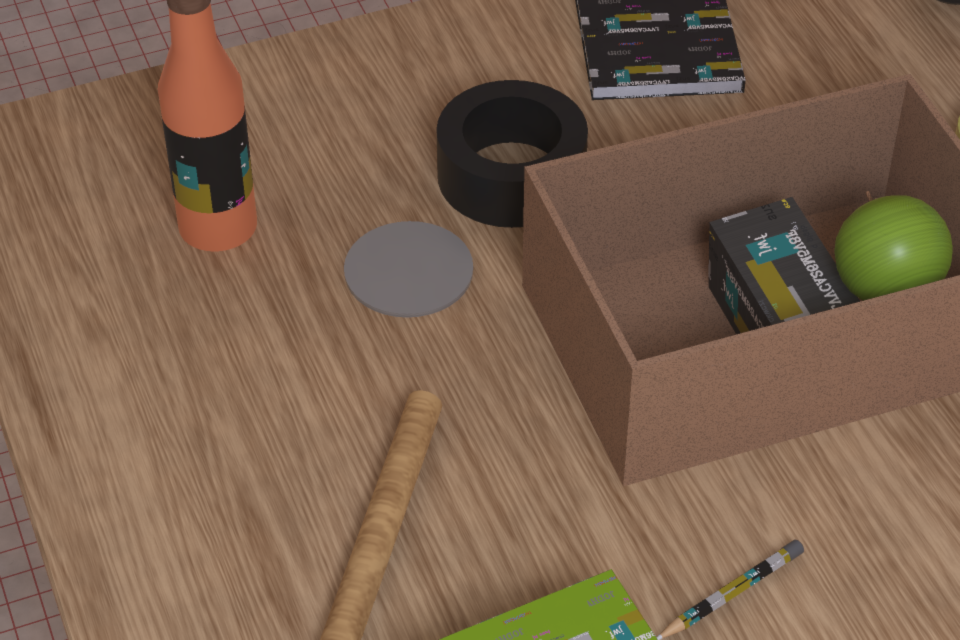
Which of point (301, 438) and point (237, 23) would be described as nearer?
point (301, 438)

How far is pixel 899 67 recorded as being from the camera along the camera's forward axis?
1.724m

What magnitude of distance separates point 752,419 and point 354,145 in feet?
1.387

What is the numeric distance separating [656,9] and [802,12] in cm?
12.6

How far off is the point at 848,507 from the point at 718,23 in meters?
0.497

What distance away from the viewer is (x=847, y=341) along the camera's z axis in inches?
54.96

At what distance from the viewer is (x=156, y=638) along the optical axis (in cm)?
134.3

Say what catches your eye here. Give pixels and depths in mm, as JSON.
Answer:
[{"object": "coaster", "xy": [408, 269], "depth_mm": 1561}]

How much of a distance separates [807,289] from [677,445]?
0.145 metres

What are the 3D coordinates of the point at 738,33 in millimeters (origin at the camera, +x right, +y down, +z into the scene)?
(216, -239, 1753)

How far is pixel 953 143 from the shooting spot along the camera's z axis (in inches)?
58.46

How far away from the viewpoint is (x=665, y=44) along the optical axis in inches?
67.78

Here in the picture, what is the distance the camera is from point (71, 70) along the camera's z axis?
9.375ft

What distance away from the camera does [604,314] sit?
4.499ft

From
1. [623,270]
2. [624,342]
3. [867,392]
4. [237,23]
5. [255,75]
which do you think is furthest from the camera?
[237,23]

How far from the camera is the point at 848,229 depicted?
55.90 inches

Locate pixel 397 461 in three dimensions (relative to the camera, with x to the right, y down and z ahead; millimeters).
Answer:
(-55, 95, 1409)

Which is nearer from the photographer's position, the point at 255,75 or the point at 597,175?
the point at 597,175
